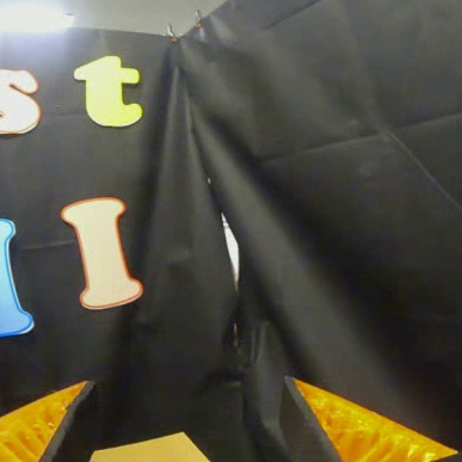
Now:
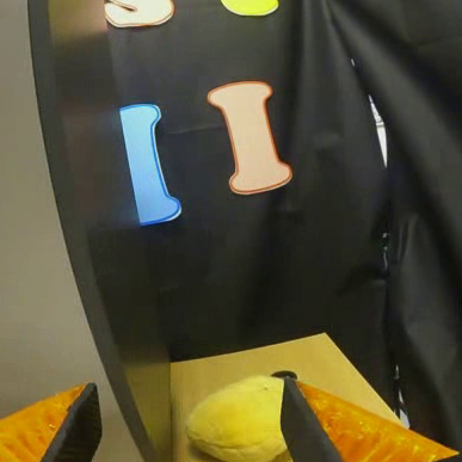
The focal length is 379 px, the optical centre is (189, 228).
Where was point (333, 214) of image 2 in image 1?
[184, 323]
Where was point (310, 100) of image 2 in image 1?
[165, 216]
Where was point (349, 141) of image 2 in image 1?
[200, 256]
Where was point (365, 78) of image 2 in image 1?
[218, 192]
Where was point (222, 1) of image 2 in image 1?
[87, 110]
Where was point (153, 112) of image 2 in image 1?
[8, 227]
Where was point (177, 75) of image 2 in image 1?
[35, 189]
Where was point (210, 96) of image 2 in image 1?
[64, 212]
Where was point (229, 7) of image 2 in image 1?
[93, 116]
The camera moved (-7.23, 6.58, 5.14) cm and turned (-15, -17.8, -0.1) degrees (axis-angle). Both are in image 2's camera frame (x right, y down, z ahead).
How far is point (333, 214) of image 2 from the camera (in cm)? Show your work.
Match in image 1: (184, 323)
Lens distortion: too large to triangulate
Estimated depth: about 89.1 cm
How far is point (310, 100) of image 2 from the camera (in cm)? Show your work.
Match in image 1: (165, 216)
Lens distortion: too large to triangulate
Estimated depth: about 89.2 cm
